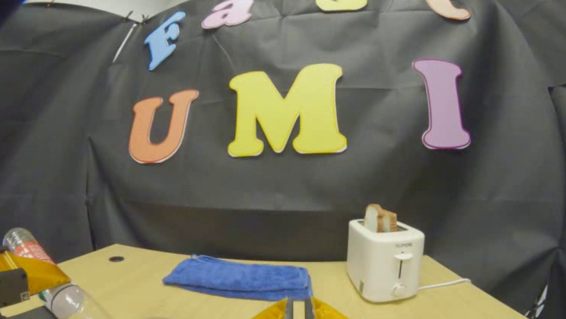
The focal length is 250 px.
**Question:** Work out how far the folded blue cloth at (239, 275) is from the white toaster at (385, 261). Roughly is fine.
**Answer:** ~35 centimeters

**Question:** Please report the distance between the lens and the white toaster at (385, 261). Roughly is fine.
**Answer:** ~38 centimeters

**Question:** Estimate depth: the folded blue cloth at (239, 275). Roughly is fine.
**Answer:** ~52 centimeters

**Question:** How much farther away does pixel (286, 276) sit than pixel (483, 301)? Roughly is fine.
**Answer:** ~24 centimeters

